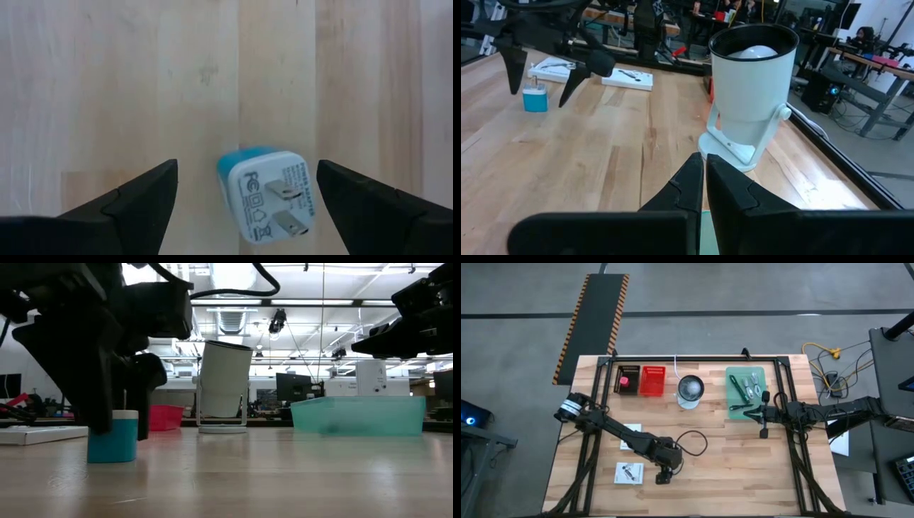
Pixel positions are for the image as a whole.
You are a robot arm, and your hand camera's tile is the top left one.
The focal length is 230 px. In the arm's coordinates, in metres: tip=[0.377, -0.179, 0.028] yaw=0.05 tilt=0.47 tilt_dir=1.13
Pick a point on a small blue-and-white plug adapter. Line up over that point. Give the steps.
Small blue-and-white plug adapter: pixel (267, 192)
Going straight down, the gripper lands at: (249, 169)
Gap right in the picture ≈ 0.005 m
Gap up in the picture ≈ -0.009 m
Picture right, in the arm's axes = (cos(yaw), sin(yaw)) = (cos(0.05), sin(0.05)) = (0.999, 0.050)
Picture up, in the arm's axes = (-sin(yaw), cos(yaw)) = (-0.050, 0.999)
Move = gap right × picture right + gap up × picture up = 0.005 × (0.999, 0.050) + (-0.009) × (-0.050, 0.999) = (0.005, -0.009) m
Goal = tip + move = (0.377, -0.179) + (0.005, -0.009) = (0.382, -0.188) m
Distance to move = √(0.005² + (-0.009)²) = 0.010 m
Lined up before the move (within 0.02 m)? 0.010 < 0.02, so yes
